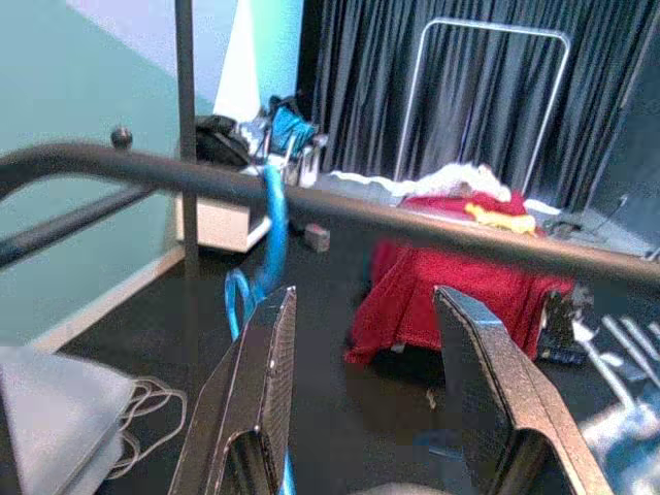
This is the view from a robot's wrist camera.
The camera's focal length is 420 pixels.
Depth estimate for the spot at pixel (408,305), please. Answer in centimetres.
129.9 centimetres

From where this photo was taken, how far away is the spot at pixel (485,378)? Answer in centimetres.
7.7 centimetres

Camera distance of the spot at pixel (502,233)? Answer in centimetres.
18.4 centimetres

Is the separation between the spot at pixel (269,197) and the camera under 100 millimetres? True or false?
False

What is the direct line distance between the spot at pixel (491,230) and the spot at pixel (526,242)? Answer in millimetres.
15 millimetres

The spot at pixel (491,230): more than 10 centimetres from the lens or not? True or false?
True

